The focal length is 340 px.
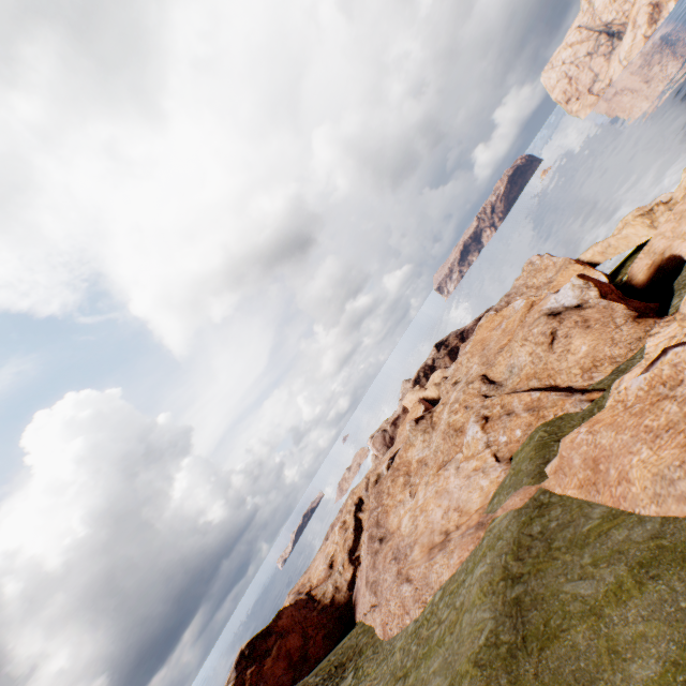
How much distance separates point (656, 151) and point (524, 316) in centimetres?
5207

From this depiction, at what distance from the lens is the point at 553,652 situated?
9664mm

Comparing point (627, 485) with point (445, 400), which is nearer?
point (627, 485)

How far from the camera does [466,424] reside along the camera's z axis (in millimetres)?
32938

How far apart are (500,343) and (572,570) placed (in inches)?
1297

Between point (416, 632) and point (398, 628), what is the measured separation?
15.5ft

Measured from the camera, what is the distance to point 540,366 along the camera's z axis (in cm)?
2980

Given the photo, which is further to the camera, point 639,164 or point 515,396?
point 639,164

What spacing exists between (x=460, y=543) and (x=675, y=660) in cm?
1527

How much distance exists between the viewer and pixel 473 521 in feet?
76.6

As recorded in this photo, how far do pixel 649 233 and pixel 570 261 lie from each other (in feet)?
31.7

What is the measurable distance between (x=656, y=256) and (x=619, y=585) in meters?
32.7

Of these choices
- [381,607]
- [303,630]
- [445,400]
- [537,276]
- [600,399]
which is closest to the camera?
[600,399]

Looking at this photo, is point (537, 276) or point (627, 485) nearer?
point (627, 485)

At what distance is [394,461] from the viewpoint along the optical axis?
53.4m

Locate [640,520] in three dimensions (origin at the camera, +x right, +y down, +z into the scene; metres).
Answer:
(9.40, 5.60, 10.84)

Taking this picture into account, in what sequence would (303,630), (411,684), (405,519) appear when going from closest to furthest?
(411,684), (405,519), (303,630)

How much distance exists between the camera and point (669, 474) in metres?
10.4

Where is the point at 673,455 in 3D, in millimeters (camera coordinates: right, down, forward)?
(10138, 3434, 10516)

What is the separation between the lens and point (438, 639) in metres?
15.8

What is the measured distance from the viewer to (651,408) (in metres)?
12.4

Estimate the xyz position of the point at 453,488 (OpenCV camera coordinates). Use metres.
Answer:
(9.22, 12.07, 28.50)

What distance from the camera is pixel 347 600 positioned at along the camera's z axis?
44.2 metres
